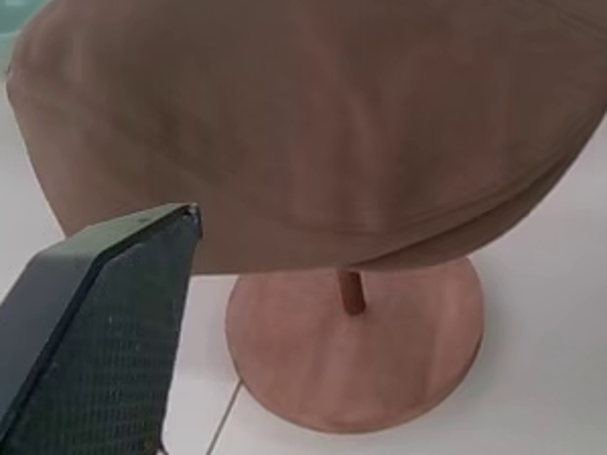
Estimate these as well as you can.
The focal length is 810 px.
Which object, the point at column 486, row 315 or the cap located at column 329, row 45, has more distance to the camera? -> the point at column 486, row 315
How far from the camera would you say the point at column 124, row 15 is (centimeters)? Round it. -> 25 cm
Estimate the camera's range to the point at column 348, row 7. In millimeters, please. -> 242 mm
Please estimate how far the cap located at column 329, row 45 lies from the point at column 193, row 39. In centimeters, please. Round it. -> 4 cm
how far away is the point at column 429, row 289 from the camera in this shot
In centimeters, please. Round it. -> 43 cm
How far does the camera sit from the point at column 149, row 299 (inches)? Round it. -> 3 in
